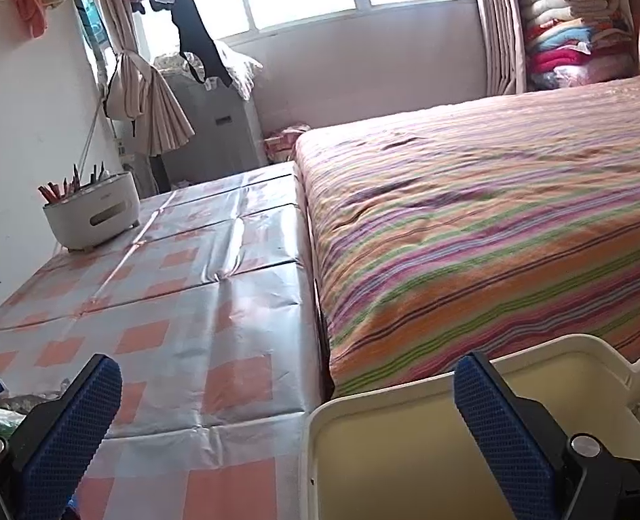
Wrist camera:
> I wonder if the cream trash bin at (454, 507) is further away from the camera than pixel (605, 16). Yes or no?
No.
> I'd like the distance from the camera to pixel (22, 168). Round it.
Relative to the camera, pixel (22, 168) sits at a depth of 96 centimetres.
> How far back from the lens is pixel (269, 16)? Round it.
The camera depth at pixel (269, 16) is 242 centimetres.
> From the camera's viewpoint, is pixel (159, 95) closer in than pixel (376, 106)? Yes or no?
Yes.
> how about pixel (203, 425), is it farther than 50 centimetres from the camera
Yes or no?
No.
